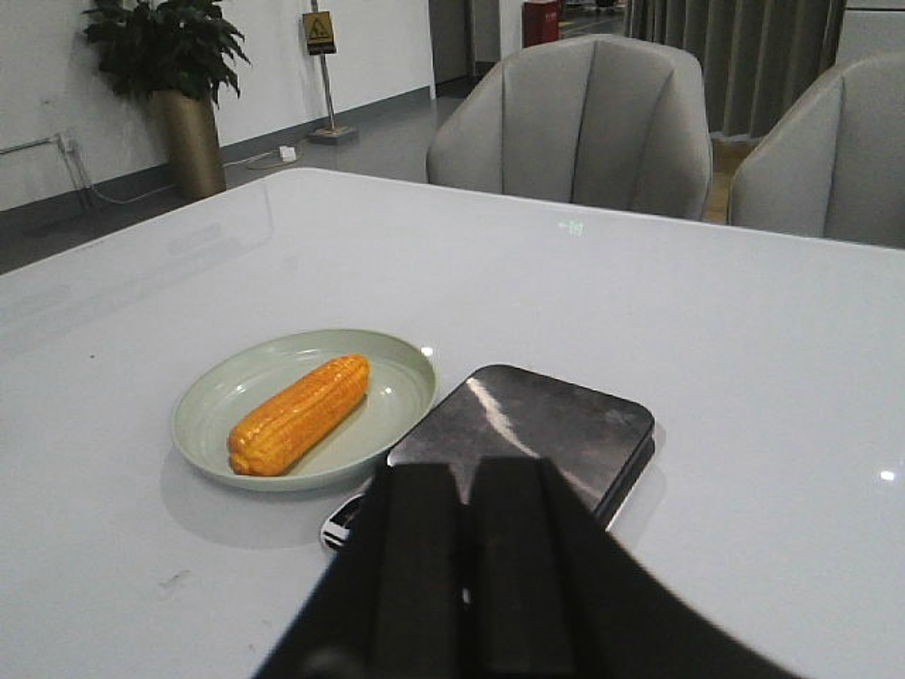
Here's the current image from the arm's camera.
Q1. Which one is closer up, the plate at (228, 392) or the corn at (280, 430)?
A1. The corn.

